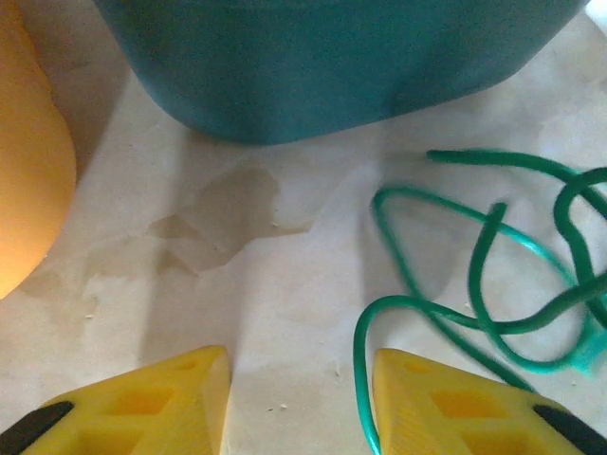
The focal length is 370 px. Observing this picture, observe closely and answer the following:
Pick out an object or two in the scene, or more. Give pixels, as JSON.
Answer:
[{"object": "green cable", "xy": [481, 275]}]

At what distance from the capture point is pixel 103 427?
59 mm

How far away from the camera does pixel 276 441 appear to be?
0.300 ft

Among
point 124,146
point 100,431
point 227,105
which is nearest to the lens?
point 100,431

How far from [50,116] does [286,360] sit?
0.08 m

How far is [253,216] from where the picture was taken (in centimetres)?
11.2

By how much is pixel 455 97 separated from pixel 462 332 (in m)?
0.07

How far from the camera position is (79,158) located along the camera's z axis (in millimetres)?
114

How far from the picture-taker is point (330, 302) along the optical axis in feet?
0.34

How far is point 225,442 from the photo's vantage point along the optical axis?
90 millimetres

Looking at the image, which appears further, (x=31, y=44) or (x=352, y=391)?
(x=31, y=44)

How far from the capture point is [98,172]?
0.369ft

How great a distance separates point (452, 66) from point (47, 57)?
13.0cm

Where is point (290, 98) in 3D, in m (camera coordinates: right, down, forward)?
(-0.002, -0.032, 0.089)

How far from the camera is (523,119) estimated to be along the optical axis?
132 mm

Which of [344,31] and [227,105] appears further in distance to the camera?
[227,105]

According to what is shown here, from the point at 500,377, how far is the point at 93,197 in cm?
12.6

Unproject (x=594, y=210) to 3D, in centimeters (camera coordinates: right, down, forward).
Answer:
(9.8, -0.7, 12.1)
